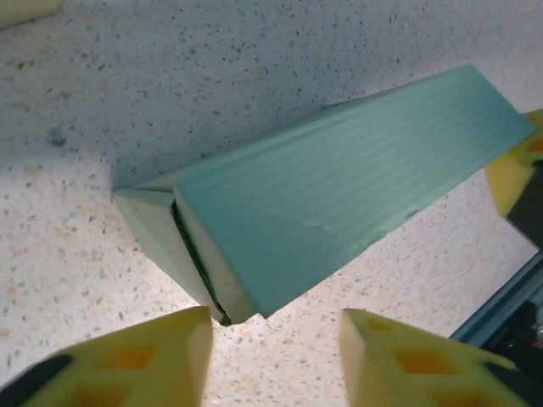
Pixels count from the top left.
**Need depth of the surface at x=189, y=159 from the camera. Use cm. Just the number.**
18.6

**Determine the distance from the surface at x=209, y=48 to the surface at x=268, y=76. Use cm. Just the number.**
4.0

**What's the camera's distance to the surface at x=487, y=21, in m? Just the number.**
0.344

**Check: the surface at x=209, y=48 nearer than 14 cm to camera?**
no

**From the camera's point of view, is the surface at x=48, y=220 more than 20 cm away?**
no

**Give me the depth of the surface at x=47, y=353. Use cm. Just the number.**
15.6

